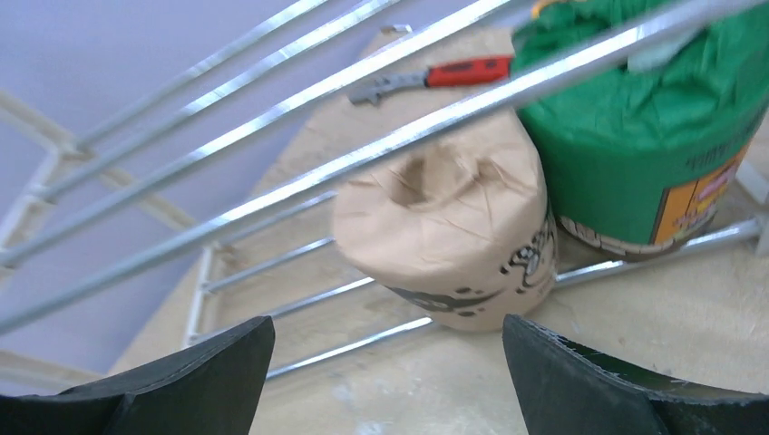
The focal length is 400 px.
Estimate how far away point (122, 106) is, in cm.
41.9
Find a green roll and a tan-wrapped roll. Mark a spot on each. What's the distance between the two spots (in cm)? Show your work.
Green roll: at (642, 135), depth ~ 15.4 cm
Tan-wrapped roll: at (444, 228), depth ~ 18.1 cm
Gap in the image plane ~ 8.4 cm
Depth gap = 18.1 - 15.4 = 2.7 cm
Total distance = sqrt(gap in the image plane**2 + depth gap**2) = sqrt(8.4**2 + 2.7**2) = 8.8 cm
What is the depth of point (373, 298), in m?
0.344
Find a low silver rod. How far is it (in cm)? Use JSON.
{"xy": [233, 47], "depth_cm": 27.8}
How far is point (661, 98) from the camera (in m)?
0.155
